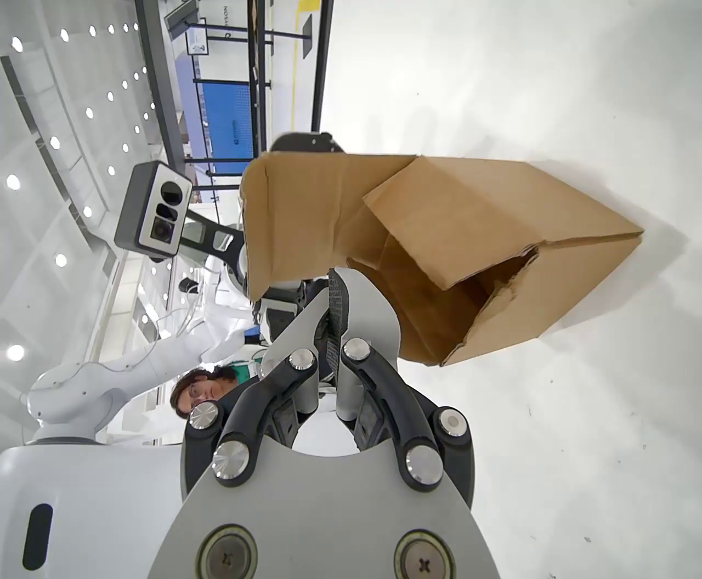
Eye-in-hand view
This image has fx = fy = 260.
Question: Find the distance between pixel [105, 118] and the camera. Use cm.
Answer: 416.6 cm

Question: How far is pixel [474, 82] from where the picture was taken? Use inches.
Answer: 7.1 in

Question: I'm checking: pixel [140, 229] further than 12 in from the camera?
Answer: no

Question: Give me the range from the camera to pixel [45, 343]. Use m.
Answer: 3.154 m

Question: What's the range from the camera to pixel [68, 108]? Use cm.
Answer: 343.2 cm

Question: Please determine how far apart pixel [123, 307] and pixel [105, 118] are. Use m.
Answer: 3.199 m

